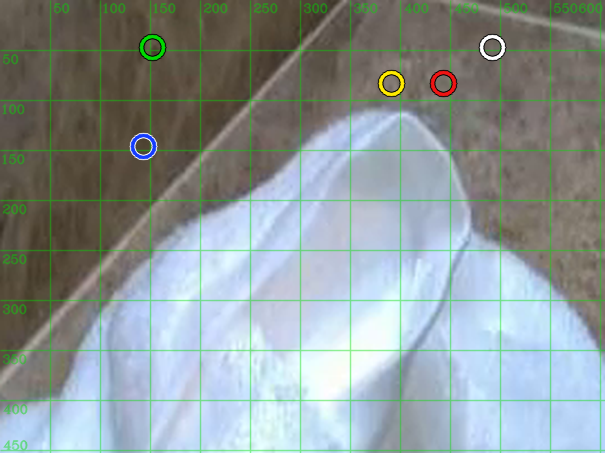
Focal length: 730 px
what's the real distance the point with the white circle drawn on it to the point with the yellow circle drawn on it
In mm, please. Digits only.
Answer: 76
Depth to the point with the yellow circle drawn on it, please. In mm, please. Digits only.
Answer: 438
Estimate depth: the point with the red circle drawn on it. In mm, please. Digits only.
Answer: 440
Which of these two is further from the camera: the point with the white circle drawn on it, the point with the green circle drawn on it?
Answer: point with the white circle drawn on it
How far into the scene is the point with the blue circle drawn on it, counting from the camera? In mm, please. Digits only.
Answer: 337
